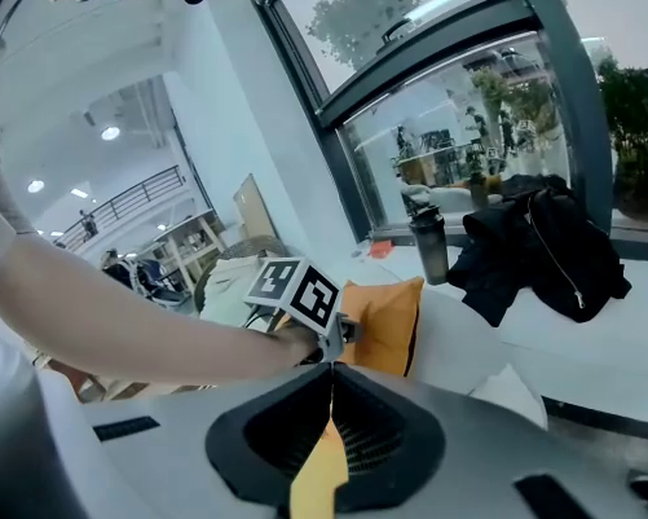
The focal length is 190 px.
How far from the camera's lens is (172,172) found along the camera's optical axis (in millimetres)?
4863

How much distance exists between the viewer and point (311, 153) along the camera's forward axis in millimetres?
821

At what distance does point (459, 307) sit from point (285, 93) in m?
1.029

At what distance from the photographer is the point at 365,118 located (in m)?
0.759

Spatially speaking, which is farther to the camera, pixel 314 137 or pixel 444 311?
pixel 314 137

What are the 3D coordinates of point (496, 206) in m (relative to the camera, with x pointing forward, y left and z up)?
(0.379, -0.425, 0.137)

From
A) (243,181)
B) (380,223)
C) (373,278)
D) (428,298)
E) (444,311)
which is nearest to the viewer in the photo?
(444,311)

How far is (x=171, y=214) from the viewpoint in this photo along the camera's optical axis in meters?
4.971

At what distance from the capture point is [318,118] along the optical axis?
803 millimetres

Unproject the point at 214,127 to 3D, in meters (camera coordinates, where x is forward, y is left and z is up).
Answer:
(1.113, 0.761, 0.909)

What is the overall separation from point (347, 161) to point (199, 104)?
1.280 meters

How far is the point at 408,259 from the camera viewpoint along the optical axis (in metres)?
0.715

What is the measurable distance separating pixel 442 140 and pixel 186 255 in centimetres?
210.2

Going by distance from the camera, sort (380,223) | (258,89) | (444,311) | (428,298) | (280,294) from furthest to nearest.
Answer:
(380,223) > (258,89) > (428,298) > (444,311) > (280,294)

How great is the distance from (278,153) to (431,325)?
80.6cm

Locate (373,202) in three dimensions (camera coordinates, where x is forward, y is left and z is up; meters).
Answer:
(1.010, -0.262, 0.308)

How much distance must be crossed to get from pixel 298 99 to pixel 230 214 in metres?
1.503

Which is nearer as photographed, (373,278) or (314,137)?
(373,278)

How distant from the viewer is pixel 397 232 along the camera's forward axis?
2.818ft

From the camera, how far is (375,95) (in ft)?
1.957

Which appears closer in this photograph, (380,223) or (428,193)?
(428,193)

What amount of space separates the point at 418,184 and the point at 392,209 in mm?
206

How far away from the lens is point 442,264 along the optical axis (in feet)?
1.560
